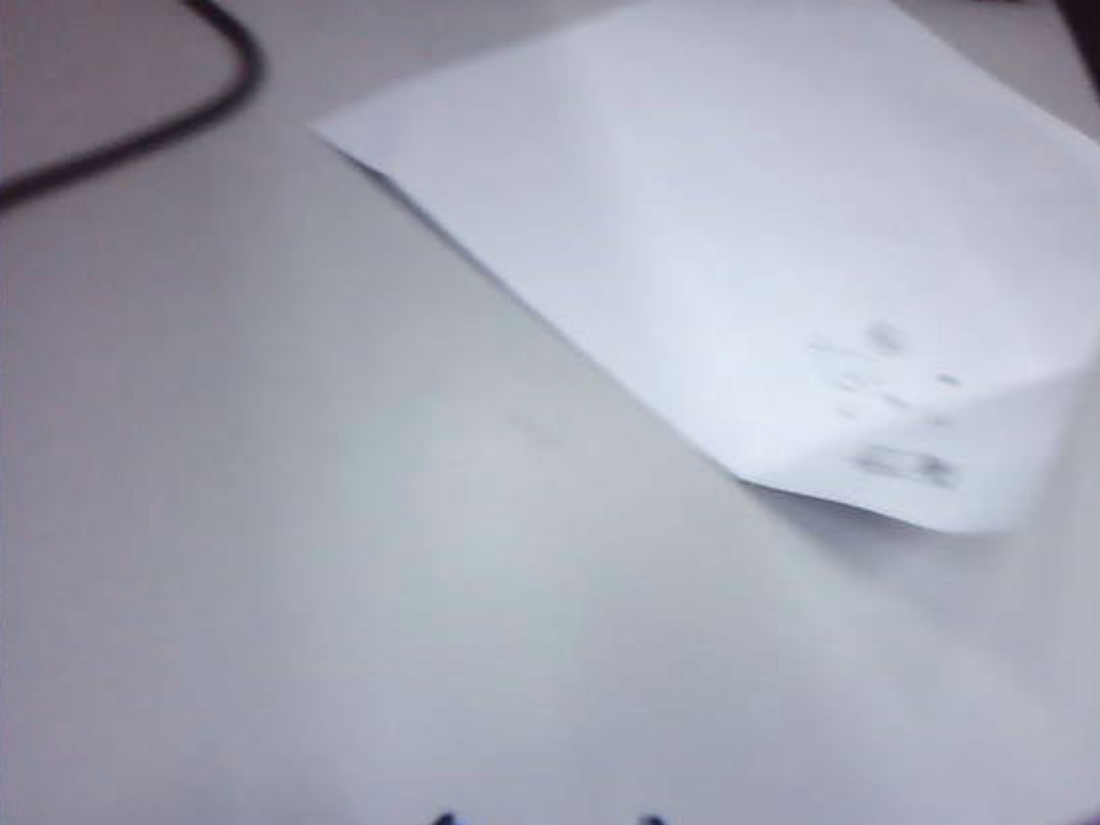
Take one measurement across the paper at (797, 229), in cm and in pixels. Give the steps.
Actual size ≈ 21.1 cm
Edges: (515, 44), (1067, 406)
Apparent size = √((1067 - 515)² + (406 - 44)²) = 660 px
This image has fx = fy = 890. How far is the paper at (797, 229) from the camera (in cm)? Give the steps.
Distance from the camera = focal length × actual size / apparent size = 890 × 21.1 / 660 = 28.5 cm
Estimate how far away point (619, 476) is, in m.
0.206
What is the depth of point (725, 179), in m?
0.288
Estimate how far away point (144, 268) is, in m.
0.194
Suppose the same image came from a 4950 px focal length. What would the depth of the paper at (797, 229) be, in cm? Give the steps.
Distance from the camera = focal length × actual size / apparent size = 4950 × 21.1 / 660 = 158.2 cm
